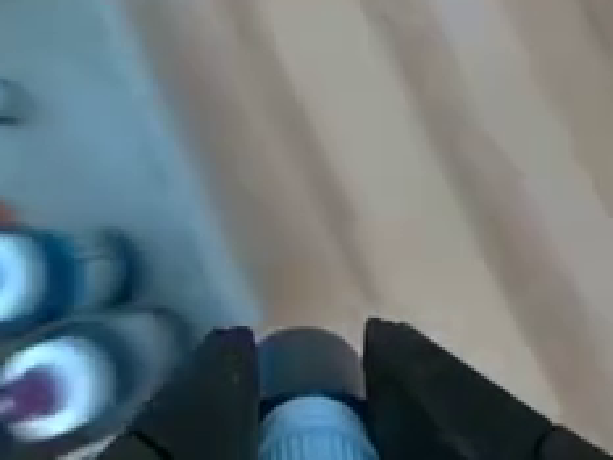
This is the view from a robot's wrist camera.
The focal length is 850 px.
Pixel 51,203 has a depth from the camera of 0.348 m.
Seen from the camera, pixel 211,101 lies at a depth of 0.339 m.
From the lens, pixel 464,400 is about 0.083 m away.
The distance from the camera to pixel 9,140 comes out to 0.351 m.
Pixel 269,90 has a depth from the camera of 0.336 m.
